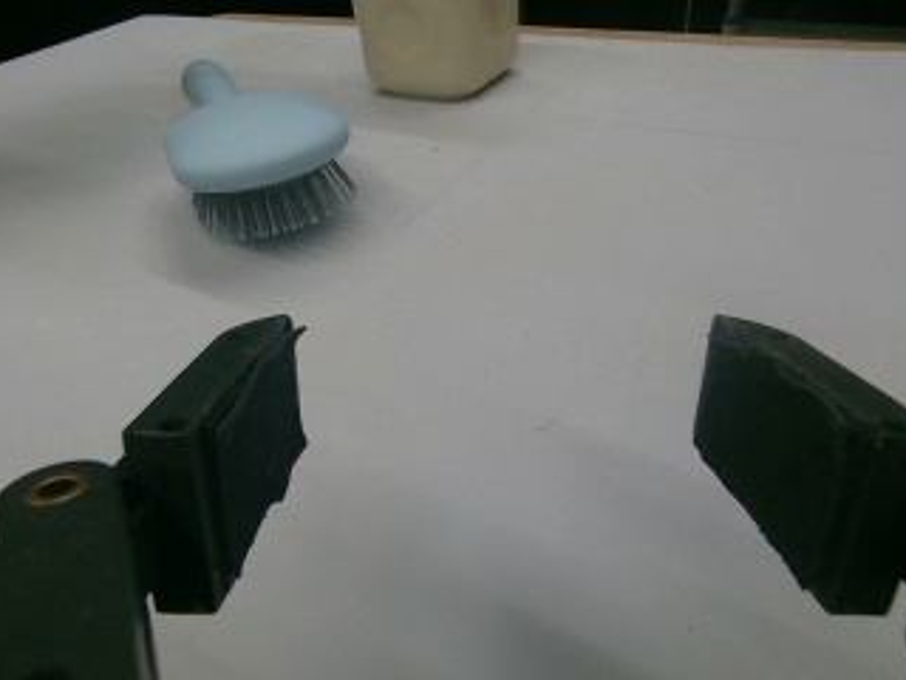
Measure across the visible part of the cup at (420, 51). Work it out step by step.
Physical span ≈ 9.3 cm
Edge pixels: (363, 51), (516, 51)
Apparent span = 516 − 363 = 153 px
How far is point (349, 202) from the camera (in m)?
0.28
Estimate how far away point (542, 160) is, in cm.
29.4
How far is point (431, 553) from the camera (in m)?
0.14
